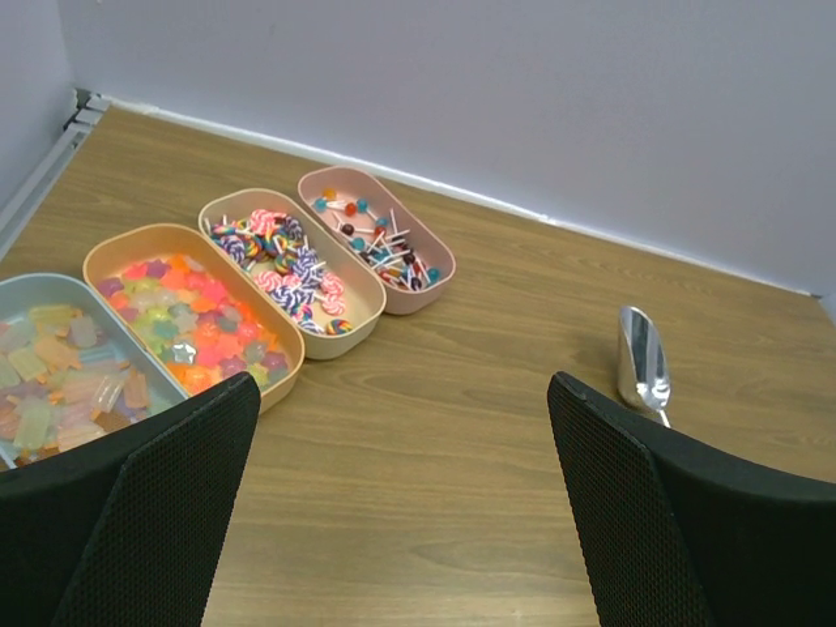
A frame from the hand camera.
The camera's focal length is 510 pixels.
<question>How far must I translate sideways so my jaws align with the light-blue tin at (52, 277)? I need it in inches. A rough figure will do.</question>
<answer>Approximately 11 in to the left.</answer>
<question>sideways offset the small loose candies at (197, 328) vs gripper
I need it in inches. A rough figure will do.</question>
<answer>Probably 7 in to the left.</answer>
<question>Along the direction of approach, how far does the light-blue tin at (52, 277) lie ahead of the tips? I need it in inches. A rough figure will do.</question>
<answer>7 in forward.</answer>
